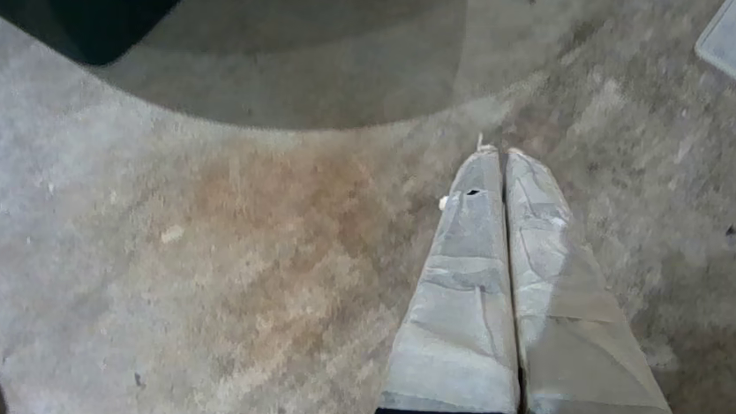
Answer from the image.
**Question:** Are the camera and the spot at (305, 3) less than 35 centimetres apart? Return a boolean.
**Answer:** False

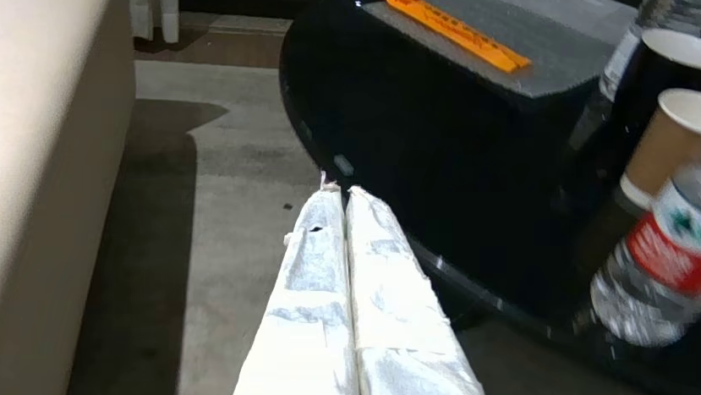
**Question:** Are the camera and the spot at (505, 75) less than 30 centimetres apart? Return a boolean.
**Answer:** False

